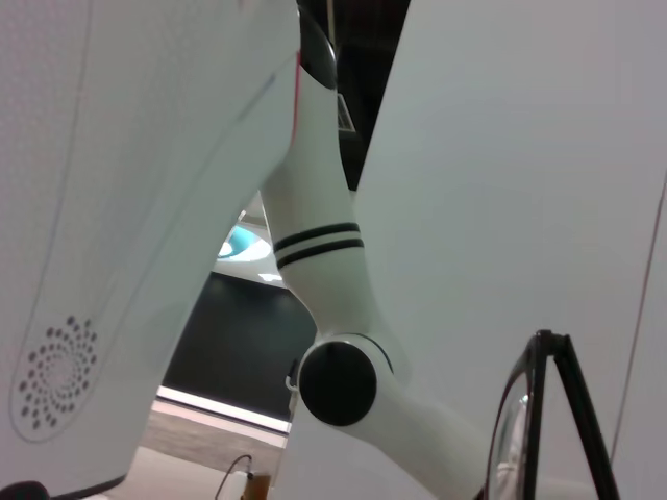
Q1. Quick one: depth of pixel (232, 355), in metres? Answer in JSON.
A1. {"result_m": 4.046}

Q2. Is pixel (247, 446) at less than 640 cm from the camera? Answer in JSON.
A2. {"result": true}

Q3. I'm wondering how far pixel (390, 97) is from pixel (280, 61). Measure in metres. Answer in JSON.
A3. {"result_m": 0.560}

